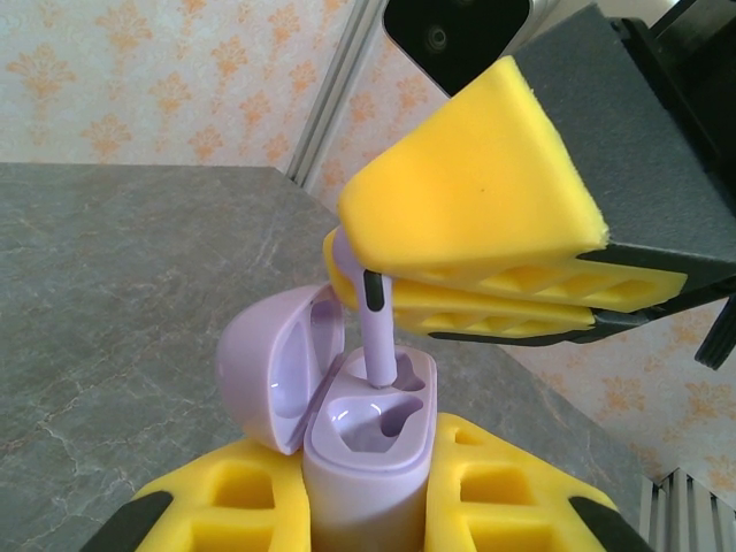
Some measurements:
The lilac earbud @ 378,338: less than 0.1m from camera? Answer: Yes
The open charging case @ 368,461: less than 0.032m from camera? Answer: No
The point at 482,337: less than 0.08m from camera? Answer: No
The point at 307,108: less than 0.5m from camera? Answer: No
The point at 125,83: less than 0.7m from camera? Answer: Yes
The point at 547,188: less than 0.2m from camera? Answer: Yes
